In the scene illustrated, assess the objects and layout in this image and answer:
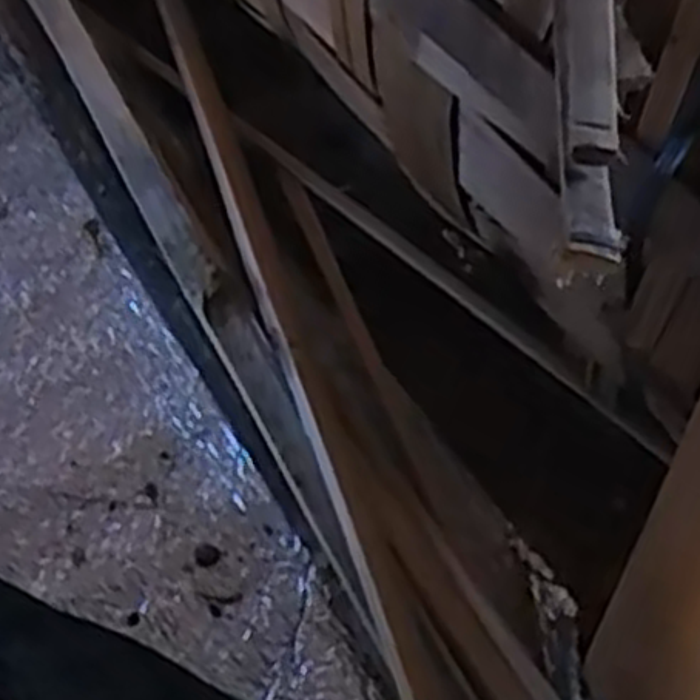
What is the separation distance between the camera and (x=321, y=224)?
0.687 metres

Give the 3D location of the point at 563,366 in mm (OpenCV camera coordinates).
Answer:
(118, 9, 628)

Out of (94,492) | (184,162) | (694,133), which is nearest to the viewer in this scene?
(694,133)

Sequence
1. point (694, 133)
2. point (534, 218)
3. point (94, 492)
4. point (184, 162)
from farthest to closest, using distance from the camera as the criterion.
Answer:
point (184, 162)
point (94, 492)
point (534, 218)
point (694, 133)

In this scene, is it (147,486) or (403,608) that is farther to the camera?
(147,486)

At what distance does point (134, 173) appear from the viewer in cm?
66.9

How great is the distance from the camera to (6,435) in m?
0.590

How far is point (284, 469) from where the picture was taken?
0.565 meters

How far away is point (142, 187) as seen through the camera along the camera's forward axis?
66.2 centimetres

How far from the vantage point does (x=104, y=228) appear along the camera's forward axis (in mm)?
669

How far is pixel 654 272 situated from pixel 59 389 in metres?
0.331

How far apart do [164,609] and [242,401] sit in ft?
0.382

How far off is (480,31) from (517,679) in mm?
277

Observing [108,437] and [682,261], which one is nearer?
[682,261]

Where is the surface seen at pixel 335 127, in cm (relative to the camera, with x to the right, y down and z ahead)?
(-1.0, -15.5, 78.6)

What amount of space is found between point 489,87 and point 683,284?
0.116 meters

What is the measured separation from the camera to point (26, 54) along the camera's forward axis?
752 millimetres

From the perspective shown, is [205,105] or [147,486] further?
[205,105]

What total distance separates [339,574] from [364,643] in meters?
0.035

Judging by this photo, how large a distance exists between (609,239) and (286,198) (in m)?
0.410

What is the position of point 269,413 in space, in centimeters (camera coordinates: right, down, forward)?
(-4.2, 3.3, 57.6)

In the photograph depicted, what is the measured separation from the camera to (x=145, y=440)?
1.941 feet

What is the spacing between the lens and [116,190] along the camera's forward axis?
0.673 m
